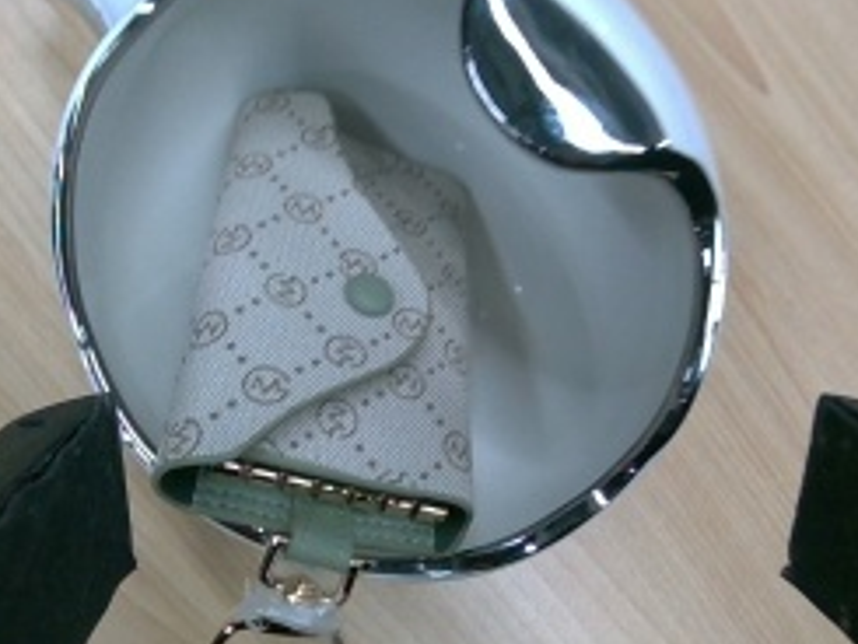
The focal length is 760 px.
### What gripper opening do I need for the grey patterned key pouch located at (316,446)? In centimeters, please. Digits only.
6.0

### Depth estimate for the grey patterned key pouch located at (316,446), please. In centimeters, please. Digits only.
14.3

